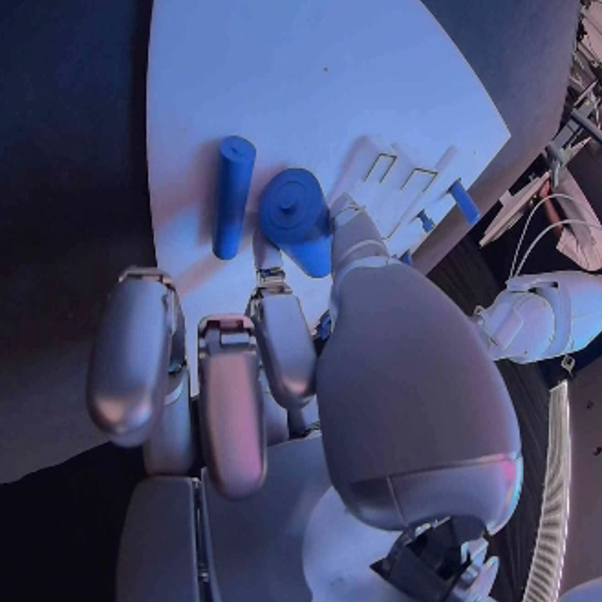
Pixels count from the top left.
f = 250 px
### Please report the distance between the lens and pixel (337, 66). [cm] A rough figure will do. Don't use digits.
eight centimetres

### Is the camera closer to pixel (306, 86) than to pixel (222, 293)?
yes

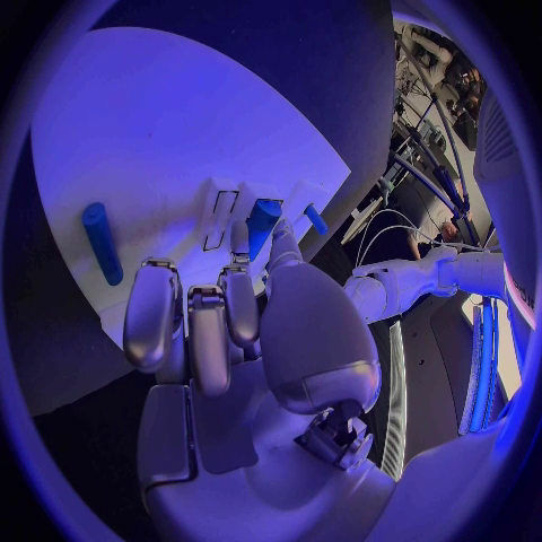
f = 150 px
### Please report the distance between the lens and pixel (184, 267). [cm] A rough figure will do. Don't use digits.
fifteen centimetres

### Is the camera closer to pixel (339, 265) than to pixel (238, 117)?
no

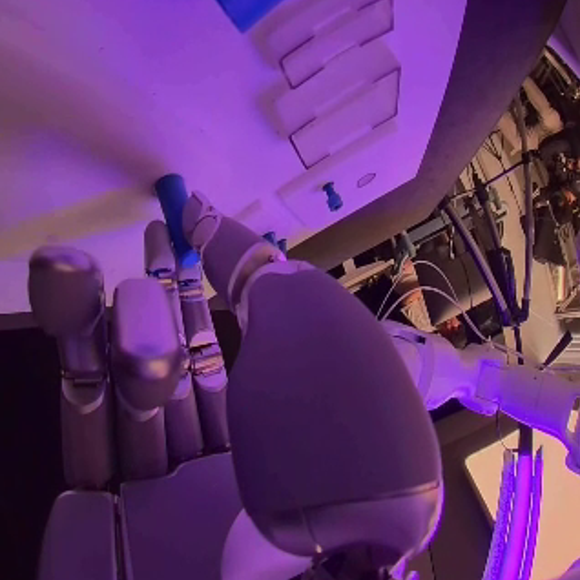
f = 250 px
### Please report the distance between the lens and pixel (303, 48). [cm] A rough figure will do. Don't use digits.
eight centimetres

### Is the camera closer to pixel (413, 199) than to pixel (449, 239)?
yes

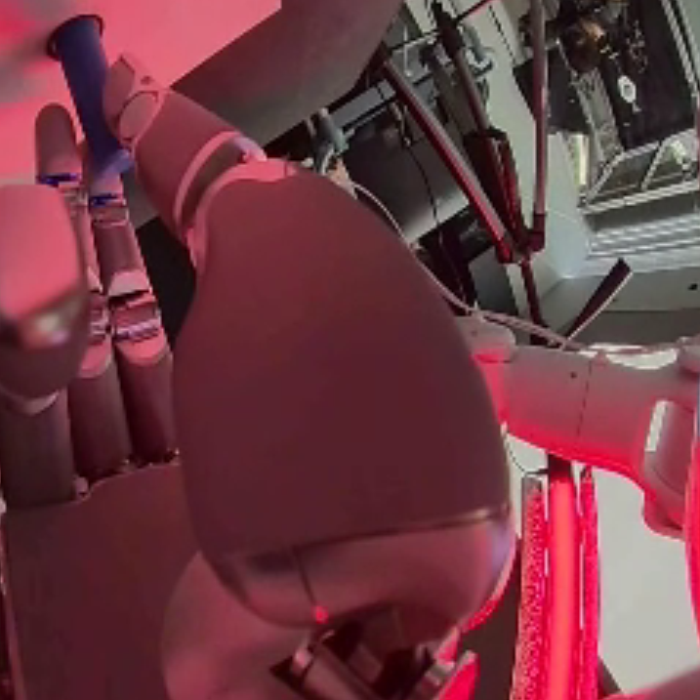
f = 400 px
### Please report the distance between the lens and the blue peg at pixel (80, 68). [cm] A rough figure will do. Don't use digits.
eight centimetres

### Is the camera closer to pixel (361, 127) than to pixel (30, 10)?
no

